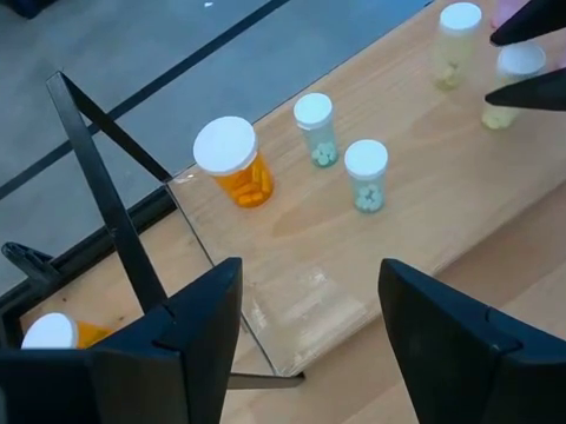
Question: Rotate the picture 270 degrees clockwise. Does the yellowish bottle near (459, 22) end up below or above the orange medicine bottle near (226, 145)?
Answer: above

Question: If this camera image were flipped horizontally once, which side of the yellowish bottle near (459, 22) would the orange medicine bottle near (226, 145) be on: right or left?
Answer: right

